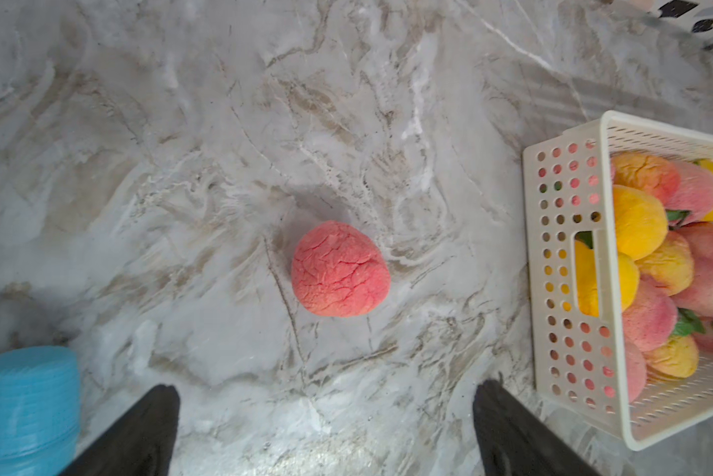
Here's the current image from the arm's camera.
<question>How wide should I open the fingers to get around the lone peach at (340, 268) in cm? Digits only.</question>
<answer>5.8</answer>
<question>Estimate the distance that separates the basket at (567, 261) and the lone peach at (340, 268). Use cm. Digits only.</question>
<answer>22.5</answer>
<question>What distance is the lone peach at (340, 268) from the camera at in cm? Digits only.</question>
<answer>20.1</answer>
